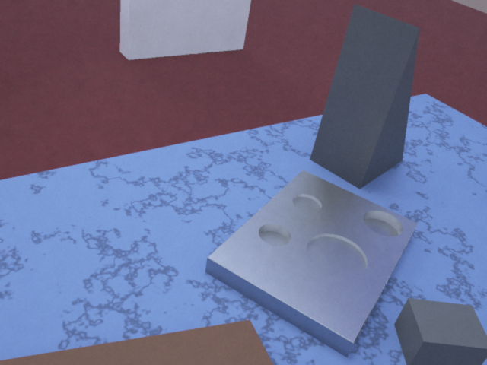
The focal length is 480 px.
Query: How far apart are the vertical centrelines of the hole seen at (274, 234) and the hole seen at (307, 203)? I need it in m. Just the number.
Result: 0.056
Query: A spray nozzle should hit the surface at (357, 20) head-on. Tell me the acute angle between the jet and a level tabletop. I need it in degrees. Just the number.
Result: 0
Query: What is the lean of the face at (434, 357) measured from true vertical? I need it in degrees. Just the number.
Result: 0
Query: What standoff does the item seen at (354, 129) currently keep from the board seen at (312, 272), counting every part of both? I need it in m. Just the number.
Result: 0.035
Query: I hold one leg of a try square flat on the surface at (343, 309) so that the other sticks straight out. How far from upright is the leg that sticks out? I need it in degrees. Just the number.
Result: 0
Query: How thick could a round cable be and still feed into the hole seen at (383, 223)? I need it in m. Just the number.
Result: 0.034
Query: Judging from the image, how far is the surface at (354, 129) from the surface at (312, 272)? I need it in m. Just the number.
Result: 0.170
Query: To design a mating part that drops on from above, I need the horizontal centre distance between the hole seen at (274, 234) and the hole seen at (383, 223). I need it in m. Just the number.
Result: 0.102
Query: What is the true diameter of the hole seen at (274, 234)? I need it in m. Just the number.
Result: 0.026
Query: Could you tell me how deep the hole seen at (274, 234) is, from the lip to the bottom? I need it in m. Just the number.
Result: 0.008
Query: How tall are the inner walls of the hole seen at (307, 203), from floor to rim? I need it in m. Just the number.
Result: 0.003
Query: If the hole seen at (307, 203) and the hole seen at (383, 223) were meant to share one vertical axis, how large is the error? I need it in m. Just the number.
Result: 0.067
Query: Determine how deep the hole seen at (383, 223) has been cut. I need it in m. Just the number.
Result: 0.009
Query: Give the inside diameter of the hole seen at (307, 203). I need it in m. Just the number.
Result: 0.026
